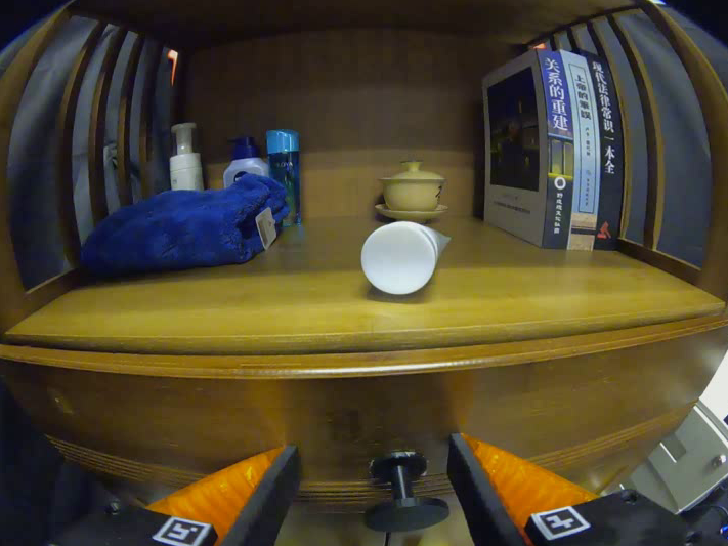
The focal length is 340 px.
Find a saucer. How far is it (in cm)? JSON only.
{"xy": [411, 214], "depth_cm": 37.1}
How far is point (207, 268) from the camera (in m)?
0.23
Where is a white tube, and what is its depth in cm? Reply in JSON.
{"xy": [403, 256], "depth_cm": 15.5}
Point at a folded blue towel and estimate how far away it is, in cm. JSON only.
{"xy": [180, 231], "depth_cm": 21.7}
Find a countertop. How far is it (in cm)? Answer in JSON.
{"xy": [277, 311], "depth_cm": 15.6}
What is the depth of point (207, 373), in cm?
11.8
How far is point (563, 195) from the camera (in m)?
0.25
